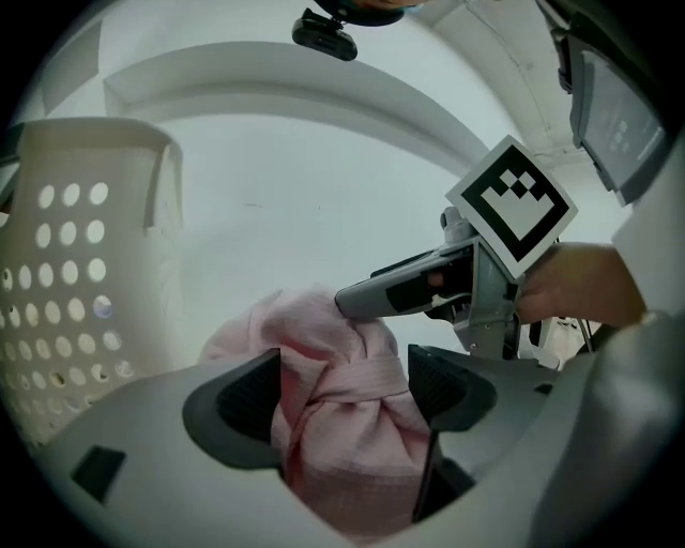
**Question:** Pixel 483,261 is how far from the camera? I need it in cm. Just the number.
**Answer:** 8.0

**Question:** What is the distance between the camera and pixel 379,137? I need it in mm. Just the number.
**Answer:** 468

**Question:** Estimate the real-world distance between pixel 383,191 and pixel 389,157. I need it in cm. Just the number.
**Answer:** 13.8

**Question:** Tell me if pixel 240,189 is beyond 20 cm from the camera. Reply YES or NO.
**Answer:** YES

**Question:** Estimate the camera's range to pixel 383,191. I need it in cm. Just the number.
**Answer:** 49.3

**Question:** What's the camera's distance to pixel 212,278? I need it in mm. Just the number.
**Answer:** 329

